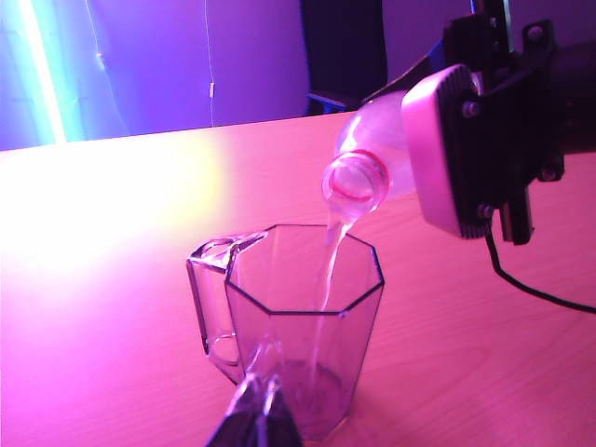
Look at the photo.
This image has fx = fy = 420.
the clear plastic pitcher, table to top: 11 centimetres
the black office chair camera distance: 173 centimetres
